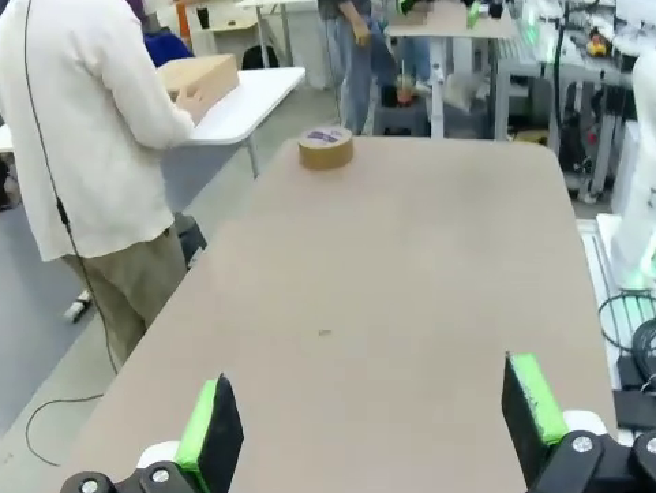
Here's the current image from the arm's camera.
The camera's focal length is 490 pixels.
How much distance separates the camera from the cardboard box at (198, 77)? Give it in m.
About 1.308 m.
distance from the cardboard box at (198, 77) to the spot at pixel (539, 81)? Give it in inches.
About 86.3 in.
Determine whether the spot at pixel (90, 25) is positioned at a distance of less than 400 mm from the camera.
No.
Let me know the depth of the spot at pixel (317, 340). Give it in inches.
About 24.0 in.
